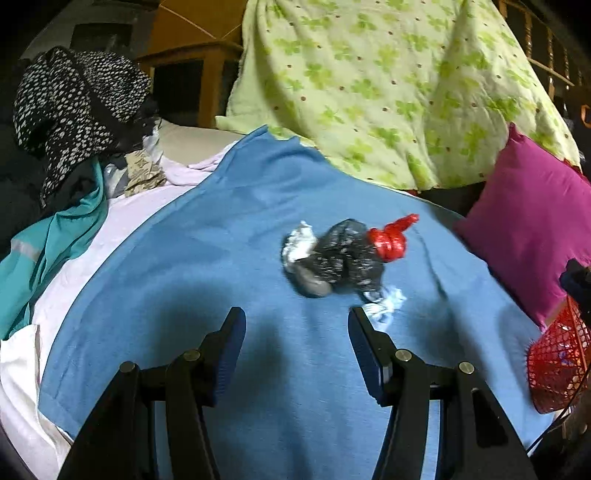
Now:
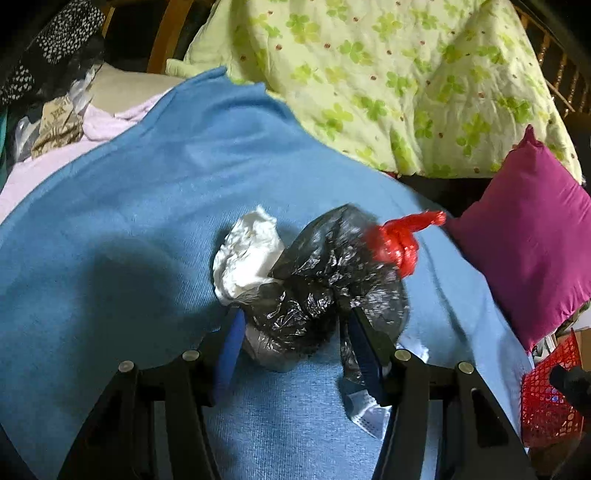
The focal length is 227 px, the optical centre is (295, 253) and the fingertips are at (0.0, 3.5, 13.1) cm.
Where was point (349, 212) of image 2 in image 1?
[351, 222]
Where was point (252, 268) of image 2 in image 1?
[303, 250]
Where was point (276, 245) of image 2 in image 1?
[314, 239]
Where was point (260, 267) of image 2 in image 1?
[306, 249]
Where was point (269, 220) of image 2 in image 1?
[308, 226]
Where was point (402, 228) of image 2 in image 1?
[391, 228]
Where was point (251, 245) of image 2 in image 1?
[301, 240]
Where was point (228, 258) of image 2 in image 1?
[290, 248]
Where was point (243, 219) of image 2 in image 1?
[296, 229]
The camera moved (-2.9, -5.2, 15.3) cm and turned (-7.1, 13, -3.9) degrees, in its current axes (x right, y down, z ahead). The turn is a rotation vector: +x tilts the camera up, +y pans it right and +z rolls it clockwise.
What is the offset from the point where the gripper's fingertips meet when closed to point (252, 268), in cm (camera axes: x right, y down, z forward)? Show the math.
Match in image 1: (303, 250)
Lens distortion: small
With the camera's turn undone = (303, 250) rotated by (7.1, -13, 3.9) degrees = (252, 220)
Parallax in y = 220 − 268 = -48 px
Pixels from centre = 220 − 253 = -33 px
Depth = (focal length × move down − pixels from centre × move ahead) ÷ parallax = (227 × (-5.2) − (-33) × 15.3) ÷ (-48) = (-1180.4 − (-504.9)) ÷ (-48) = -675.5 ÷ (-48) = 14.1 cm
Right of the camera = (x − centre x) × depth ÷ focal length = (252 − 295) × 14.1 ÷ 227 = -2.7 cm
Down from the camera = (y − centre y) × depth ÷ focal length = (268 − 253) × 14.1 ÷ 227 = 0.9 cm
Offset = (right, down, depth) − fingertips = (-2.7, 0.9, 14.1) − (0.0, 3.5, 13.1) = (-2.7, -2.6, 1.0) cm
Would the fingertips close on that exact spot? no
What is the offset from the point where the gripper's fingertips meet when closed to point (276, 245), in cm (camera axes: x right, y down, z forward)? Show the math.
Match in image 1: (314, 239)
Lens distortion: small
With the camera's turn undone = (314, 239) rotated by (7.1, -13, 3.9) degrees = (264, 210)
Parallax in y = 210 − 245 = -35 px
Pixels from centre = 210 − 253 = -43 px
Depth = (focal length × move down − pixels from centre × move ahead) ÷ parallax = (227 × (-5.2) − (-43) × 15.3) ÷ (-35) = (-1180.4 − (-657.9)) ÷ (-35) = -522.5 ÷ (-35) = 14.9 cm
Right of the camera = (x − centre x) × depth ÷ focal length = (276 − 295) × 14.9 ÷ 227 = -1.2 cm
Down from the camera = (y − centre y) × depth ÷ focal length = (245 − 253) × 14.9 ÷ 227 = -0.5 cm
Offset = (right, down, depth) − fingertips = (-1.2, -0.5, 14.9) − (0.0, 3.5, 13.1) = (-1.2, -4.0, 1.8) cm
Would the fingertips close on that exact spot? no
